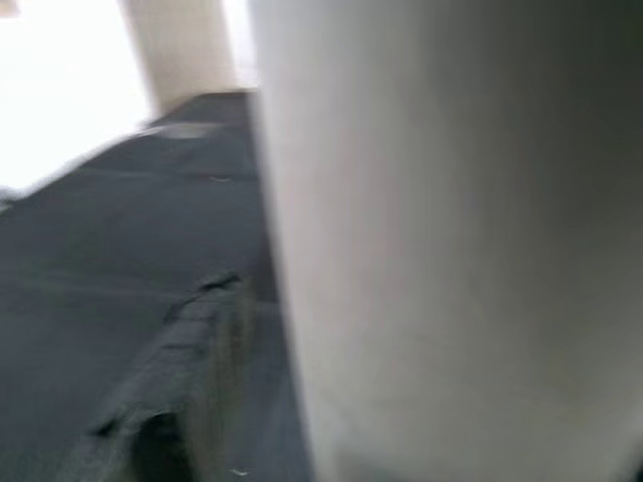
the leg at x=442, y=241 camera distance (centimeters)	4.5
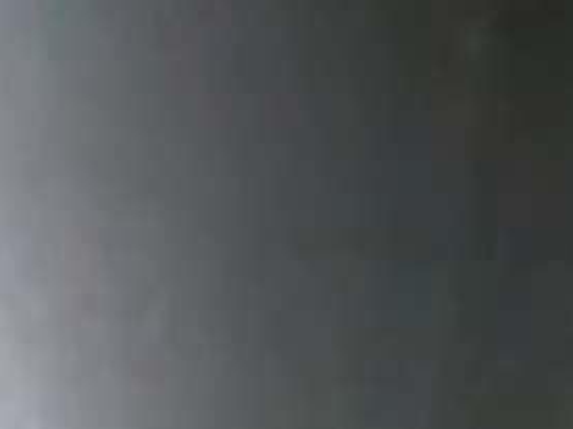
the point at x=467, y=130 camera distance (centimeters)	4.8
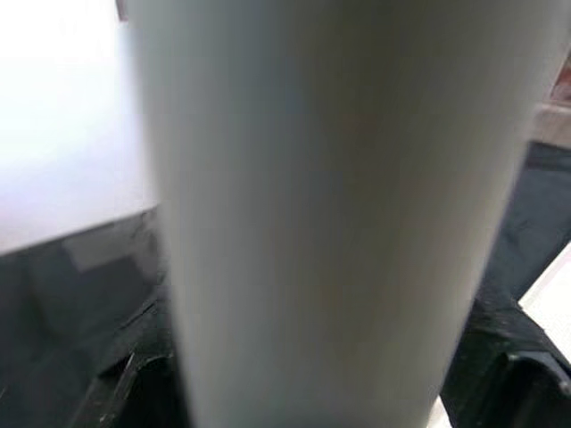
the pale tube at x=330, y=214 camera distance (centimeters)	4.6
